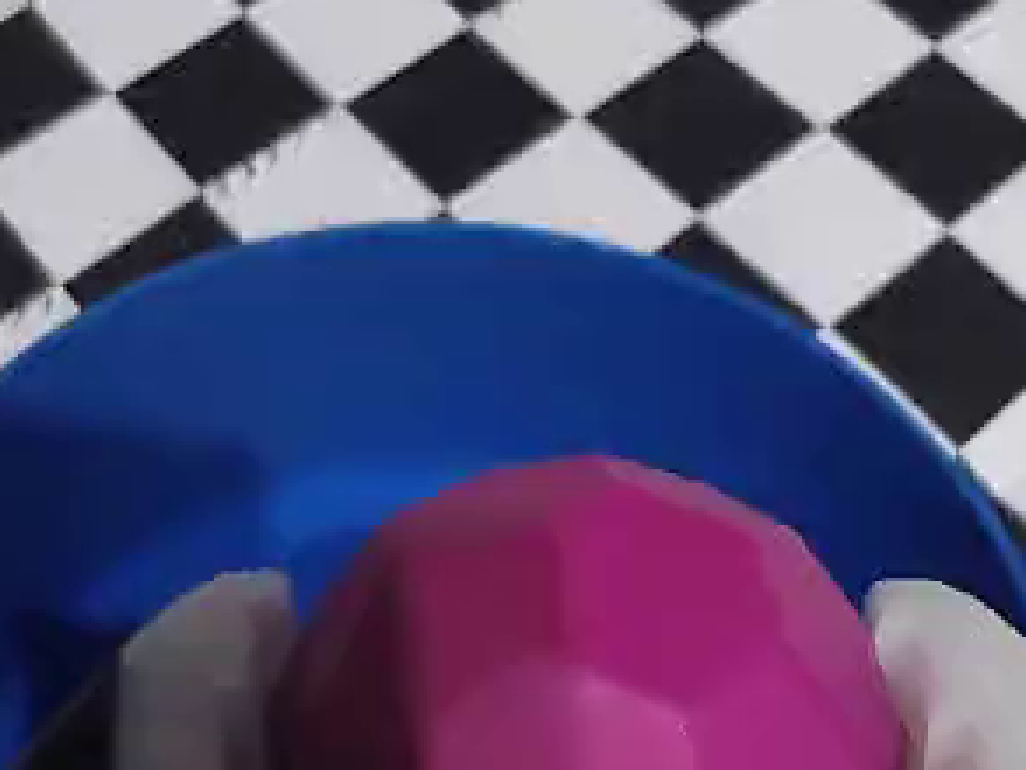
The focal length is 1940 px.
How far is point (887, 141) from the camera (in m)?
0.225
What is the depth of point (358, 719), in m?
0.103
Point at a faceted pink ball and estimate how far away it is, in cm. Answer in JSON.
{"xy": [593, 729], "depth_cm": 9.6}
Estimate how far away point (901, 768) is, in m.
0.111
